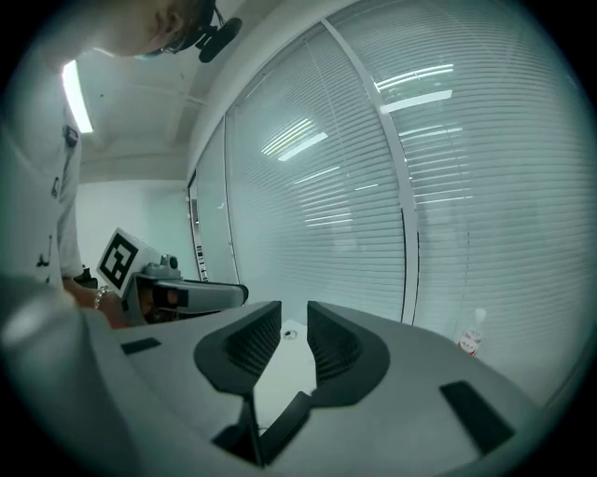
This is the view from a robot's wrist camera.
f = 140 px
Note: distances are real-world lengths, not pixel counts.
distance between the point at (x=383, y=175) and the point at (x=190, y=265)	332.6 cm.
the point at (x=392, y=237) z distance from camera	38.6 cm.
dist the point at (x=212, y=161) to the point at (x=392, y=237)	165.6 cm.
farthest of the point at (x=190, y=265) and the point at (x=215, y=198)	The point at (x=190, y=265).
